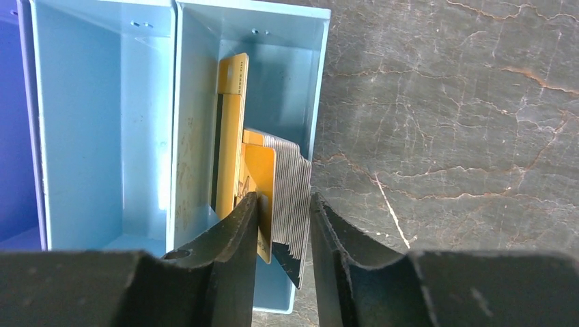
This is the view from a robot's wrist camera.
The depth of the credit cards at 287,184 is 137 mm.
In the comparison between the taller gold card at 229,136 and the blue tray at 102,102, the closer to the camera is the taller gold card.
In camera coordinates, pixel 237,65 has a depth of 171 mm.
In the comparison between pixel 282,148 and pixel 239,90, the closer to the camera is pixel 282,148.
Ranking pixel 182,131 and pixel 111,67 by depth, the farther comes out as pixel 111,67.
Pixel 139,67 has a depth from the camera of 218 mm.
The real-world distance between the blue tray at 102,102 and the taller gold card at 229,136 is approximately 106 mm.
